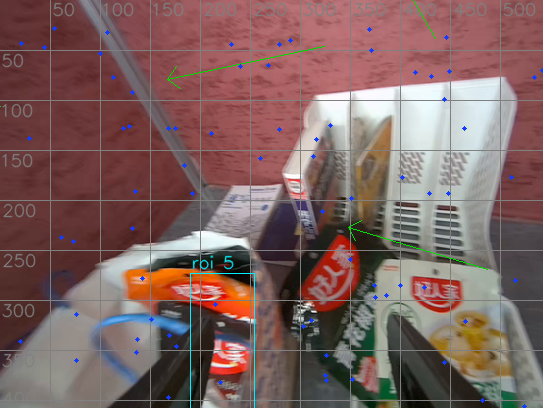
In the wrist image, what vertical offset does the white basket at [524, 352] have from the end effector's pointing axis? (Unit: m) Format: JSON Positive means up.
{"up_m": -0.200}
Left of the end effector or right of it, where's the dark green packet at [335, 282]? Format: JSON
{"result": "right"}
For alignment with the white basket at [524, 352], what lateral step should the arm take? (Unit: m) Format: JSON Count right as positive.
{"right_m": 0.284}
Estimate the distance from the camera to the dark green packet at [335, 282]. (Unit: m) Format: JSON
{"result_m": 0.310}
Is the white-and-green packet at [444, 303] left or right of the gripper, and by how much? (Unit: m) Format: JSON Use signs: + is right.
{"right_m": 0.199}
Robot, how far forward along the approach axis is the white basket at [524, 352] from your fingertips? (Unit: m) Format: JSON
{"result_m": 0.115}
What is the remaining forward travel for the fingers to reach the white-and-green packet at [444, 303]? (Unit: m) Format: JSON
{"result_m": 0.159}
